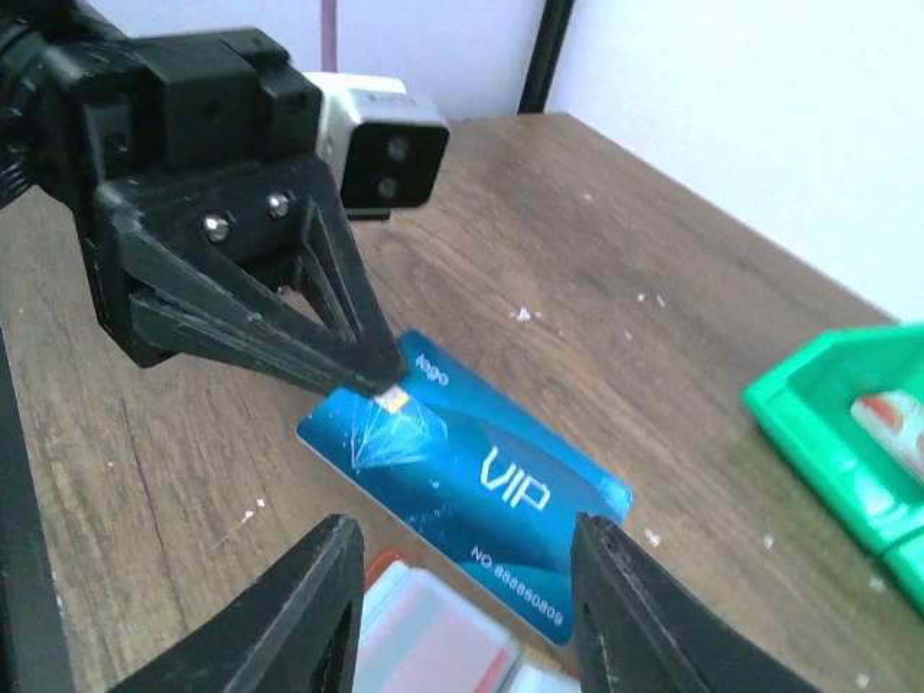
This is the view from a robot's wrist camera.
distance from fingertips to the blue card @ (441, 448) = 0.062 m
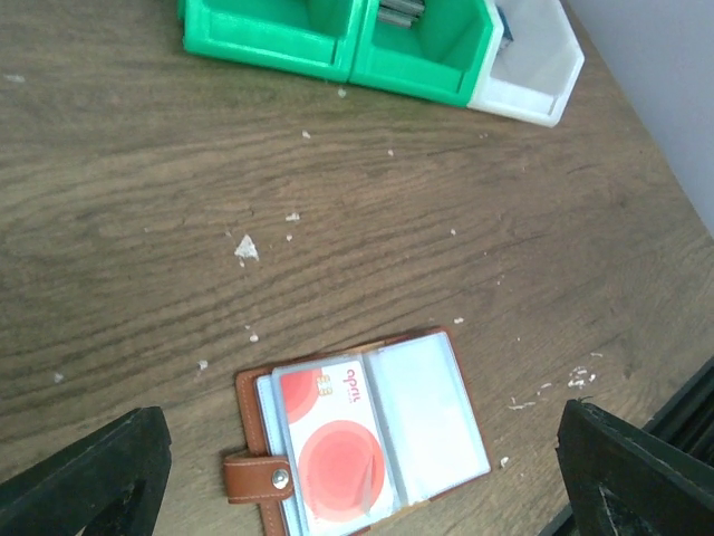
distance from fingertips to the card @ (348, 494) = 0.174 m
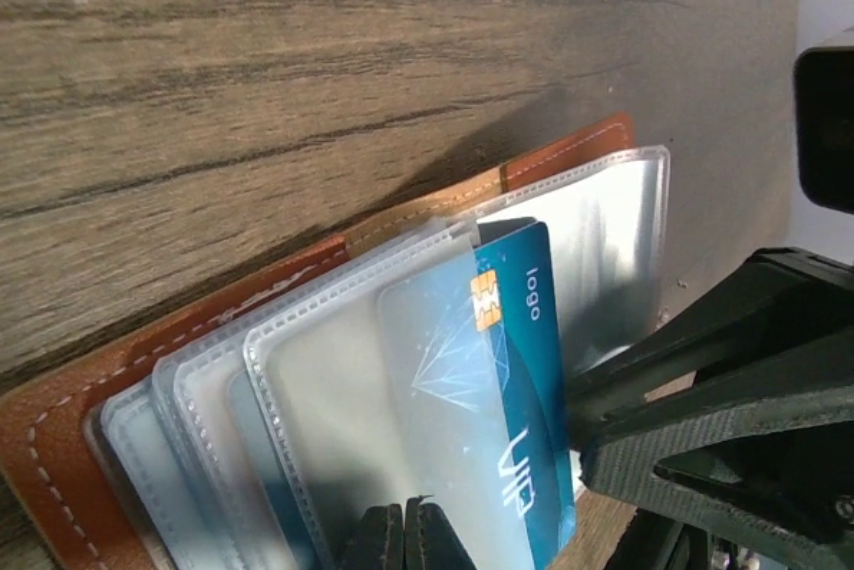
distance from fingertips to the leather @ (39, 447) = 0.057 m
